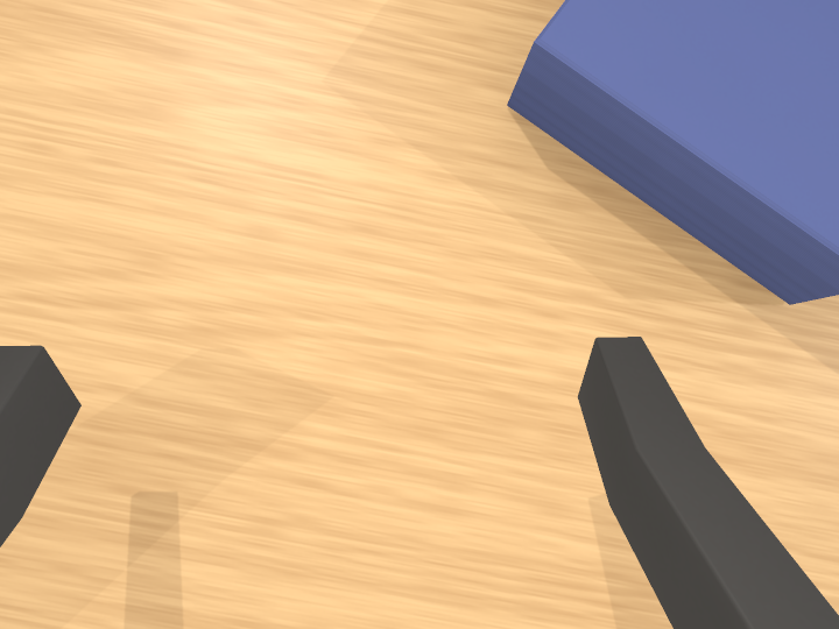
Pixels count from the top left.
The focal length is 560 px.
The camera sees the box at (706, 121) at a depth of 11 cm.
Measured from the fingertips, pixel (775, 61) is 11 cm away.
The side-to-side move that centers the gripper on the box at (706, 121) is 7 cm to the right.
